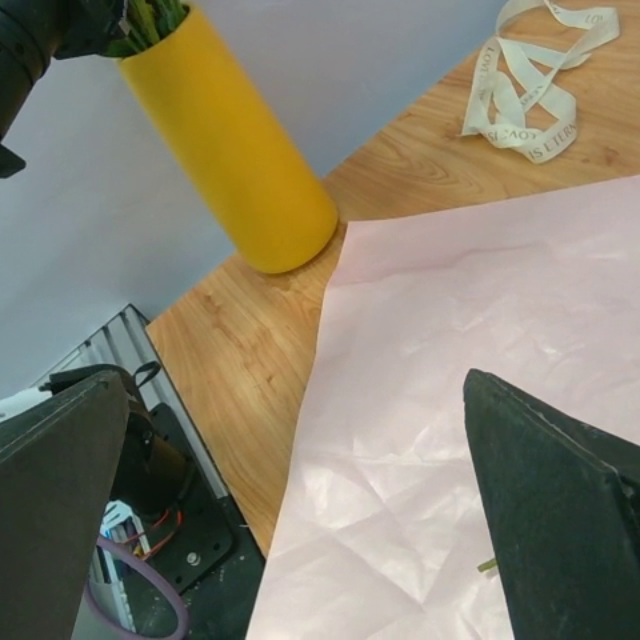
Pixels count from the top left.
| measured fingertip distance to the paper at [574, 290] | 38.6 cm. |
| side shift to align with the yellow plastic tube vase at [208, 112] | Left by 7.4 cm. |
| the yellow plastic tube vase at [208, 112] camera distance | 51.7 cm. |
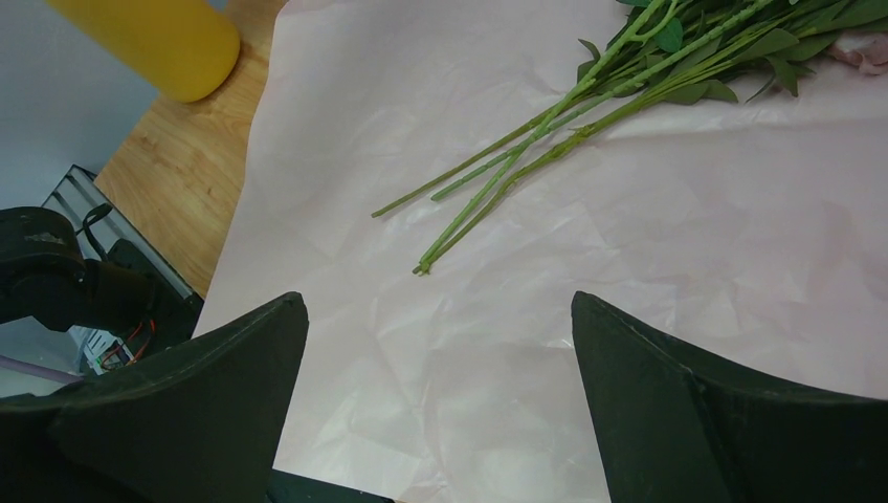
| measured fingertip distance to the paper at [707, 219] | 22.7 cm. |
